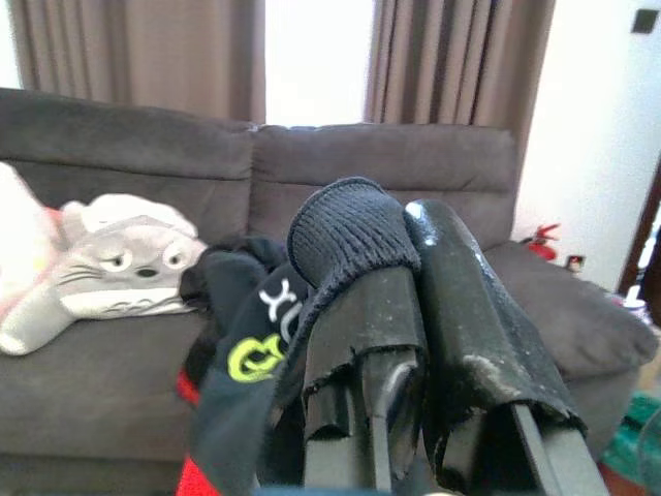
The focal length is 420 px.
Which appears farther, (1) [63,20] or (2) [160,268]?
(1) [63,20]

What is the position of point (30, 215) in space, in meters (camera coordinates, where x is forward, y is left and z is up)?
(0.951, 0.699, 0.060)

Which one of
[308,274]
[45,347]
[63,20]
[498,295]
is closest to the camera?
[498,295]

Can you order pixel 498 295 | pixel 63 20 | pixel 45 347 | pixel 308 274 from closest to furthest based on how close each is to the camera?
pixel 498 295, pixel 308 274, pixel 45 347, pixel 63 20

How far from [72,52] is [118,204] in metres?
0.735

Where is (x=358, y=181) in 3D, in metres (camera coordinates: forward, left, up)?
(0.101, -0.006, 0.015)

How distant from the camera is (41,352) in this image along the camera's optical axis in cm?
83.1

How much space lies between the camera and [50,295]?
85.4 centimetres

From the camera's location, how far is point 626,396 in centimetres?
90.6

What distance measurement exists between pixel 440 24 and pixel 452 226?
5.019 ft

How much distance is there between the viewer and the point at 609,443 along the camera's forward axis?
95.2cm

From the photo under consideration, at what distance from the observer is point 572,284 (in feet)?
3.318

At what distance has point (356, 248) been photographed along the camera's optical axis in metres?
0.069

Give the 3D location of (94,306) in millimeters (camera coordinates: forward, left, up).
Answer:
(881, 511, -137)

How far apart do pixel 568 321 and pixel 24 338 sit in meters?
1.115

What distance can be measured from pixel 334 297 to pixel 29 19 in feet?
5.943

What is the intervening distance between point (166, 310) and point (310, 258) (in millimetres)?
959

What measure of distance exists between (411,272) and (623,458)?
1190 millimetres

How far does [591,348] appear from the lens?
2.808ft

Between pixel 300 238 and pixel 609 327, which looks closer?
pixel 300 238

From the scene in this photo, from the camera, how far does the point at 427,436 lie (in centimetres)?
6.5

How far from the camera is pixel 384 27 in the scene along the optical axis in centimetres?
140.7

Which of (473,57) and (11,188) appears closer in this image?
(11,188)
